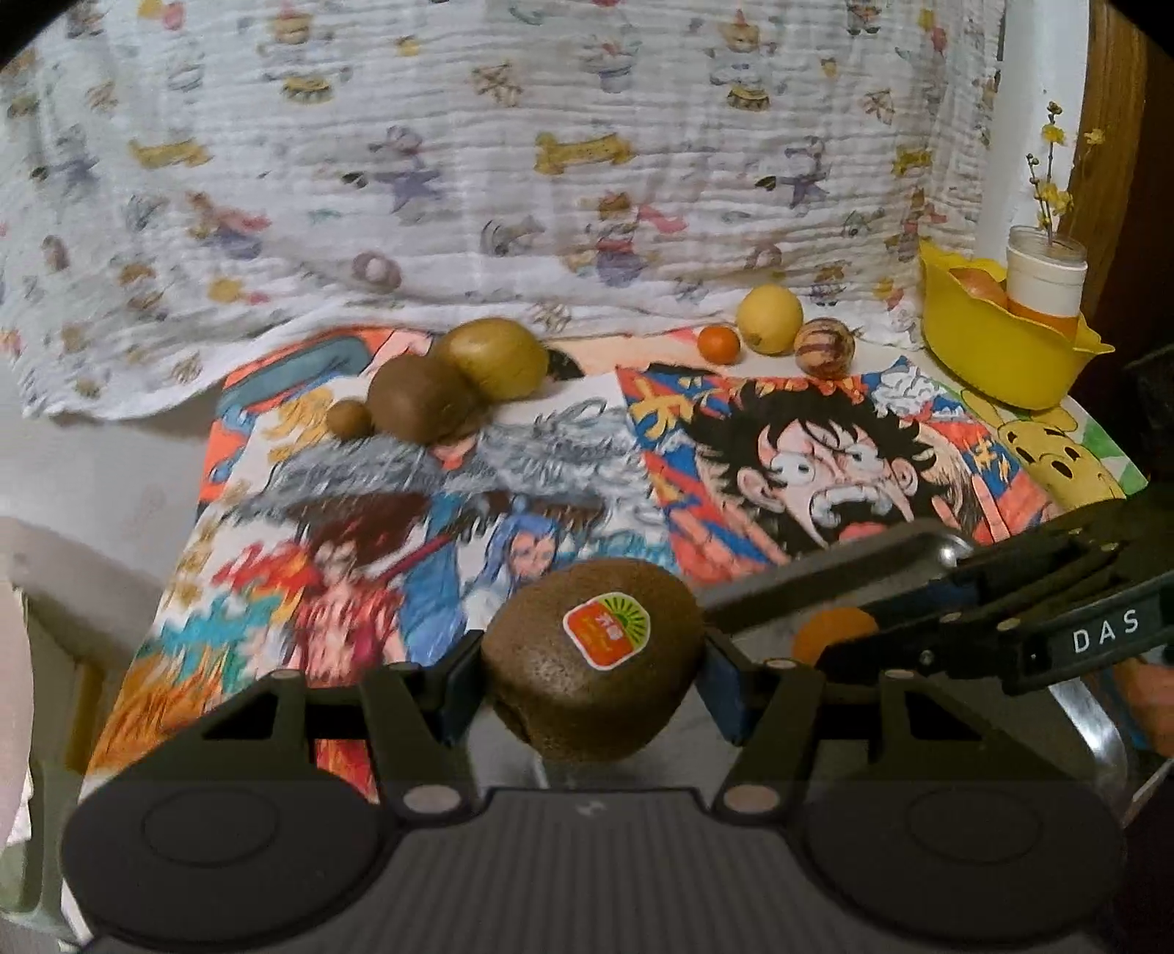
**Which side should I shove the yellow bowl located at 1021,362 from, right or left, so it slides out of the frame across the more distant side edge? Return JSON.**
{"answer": "right"}

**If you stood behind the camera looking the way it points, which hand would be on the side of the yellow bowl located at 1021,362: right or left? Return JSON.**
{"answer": "right"}

